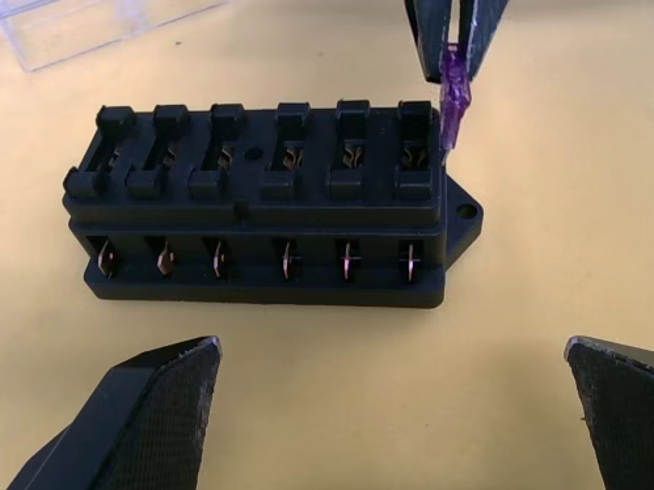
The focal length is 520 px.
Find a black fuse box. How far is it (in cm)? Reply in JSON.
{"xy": [288, 203], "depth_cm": 11.6}
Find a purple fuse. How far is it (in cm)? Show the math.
Pixel: (455, 97)
Edges: (456, 45), (456, 139)
Apparent size = 139 − 45 = 94 px
Actual size ≈ 1.8 cm
Distance = focal length × actual size / apparent size = 520 × 1.8 / 94 = 10.0 cm
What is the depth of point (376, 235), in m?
0.117
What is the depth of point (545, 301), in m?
0.129
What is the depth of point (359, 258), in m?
0.125
